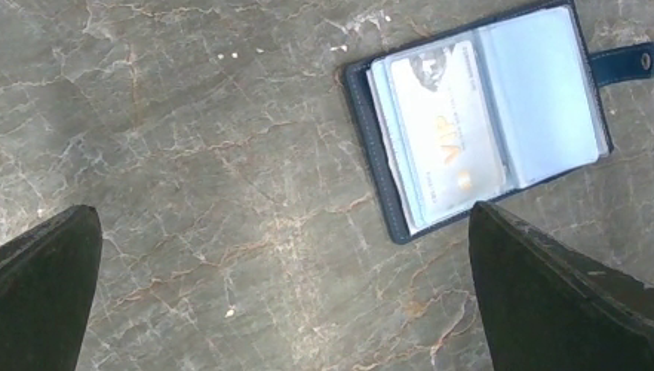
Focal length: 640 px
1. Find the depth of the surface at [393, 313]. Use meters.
Around 0.368 meters.
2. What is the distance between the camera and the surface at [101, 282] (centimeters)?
Around 30.9 centimeters.
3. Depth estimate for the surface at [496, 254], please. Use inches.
Around 5.2 inches.
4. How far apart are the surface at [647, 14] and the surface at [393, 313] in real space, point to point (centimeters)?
Around 25.6 centimeters.
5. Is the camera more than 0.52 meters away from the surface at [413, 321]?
No.
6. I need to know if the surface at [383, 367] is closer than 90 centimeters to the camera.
Yes.
